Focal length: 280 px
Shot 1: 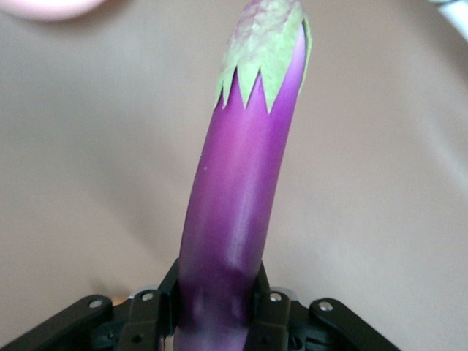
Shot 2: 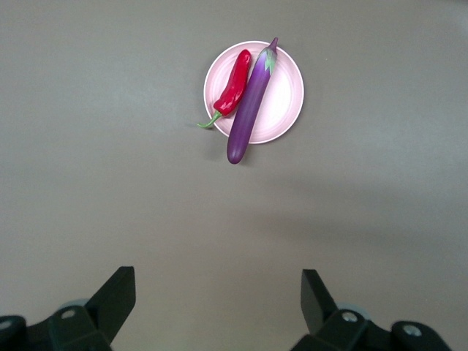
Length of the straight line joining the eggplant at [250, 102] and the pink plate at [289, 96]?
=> 0.094 m.
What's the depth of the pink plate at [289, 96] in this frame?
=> 0.574 m.
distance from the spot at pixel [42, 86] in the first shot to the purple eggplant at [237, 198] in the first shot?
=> 0.339 m.
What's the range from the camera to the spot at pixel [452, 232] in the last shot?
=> 0.618 m.
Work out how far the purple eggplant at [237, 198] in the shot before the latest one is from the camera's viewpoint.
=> 0.109 m.
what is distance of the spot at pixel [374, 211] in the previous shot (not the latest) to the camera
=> 0.361 m.
